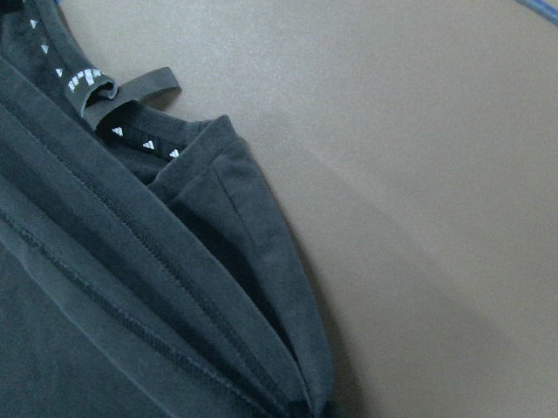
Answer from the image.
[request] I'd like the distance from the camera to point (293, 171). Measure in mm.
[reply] 210mm.
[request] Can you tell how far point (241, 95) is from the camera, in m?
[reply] 0.221m.
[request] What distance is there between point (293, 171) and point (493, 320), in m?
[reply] 0.117m.
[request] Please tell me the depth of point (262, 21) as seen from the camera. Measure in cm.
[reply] 22.4cm.
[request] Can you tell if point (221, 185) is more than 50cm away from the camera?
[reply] No.
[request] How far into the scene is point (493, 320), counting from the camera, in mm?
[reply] 181mm.
